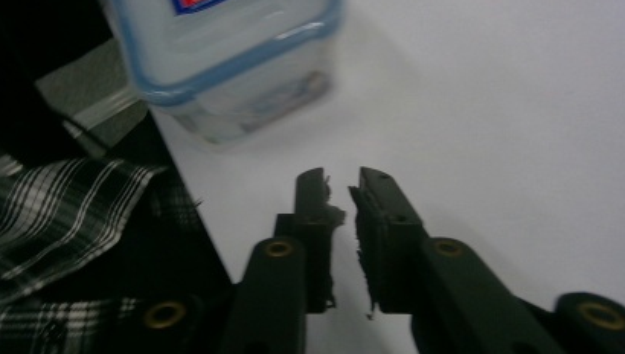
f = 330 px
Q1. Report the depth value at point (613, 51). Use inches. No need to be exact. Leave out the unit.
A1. 6

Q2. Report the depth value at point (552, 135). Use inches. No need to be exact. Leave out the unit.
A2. 6

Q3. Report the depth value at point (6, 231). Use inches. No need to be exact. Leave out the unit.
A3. 9

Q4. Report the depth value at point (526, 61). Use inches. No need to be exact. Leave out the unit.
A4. 6

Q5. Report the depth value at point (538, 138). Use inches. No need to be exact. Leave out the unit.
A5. 6

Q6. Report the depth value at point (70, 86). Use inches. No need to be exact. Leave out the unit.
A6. 50

